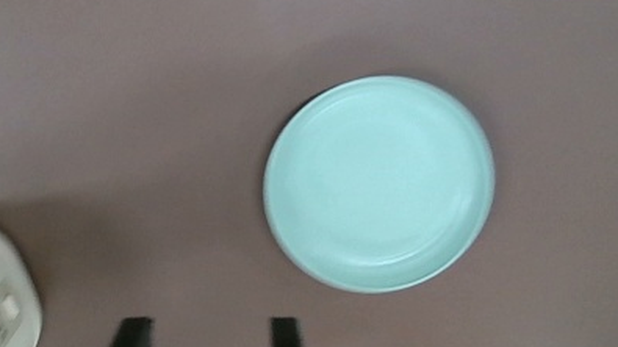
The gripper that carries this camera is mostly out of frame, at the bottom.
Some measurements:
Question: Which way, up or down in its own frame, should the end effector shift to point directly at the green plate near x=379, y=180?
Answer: down

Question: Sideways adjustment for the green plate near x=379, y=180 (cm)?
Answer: right: 12.3

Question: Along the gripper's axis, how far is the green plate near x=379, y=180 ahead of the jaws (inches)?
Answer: 15.4

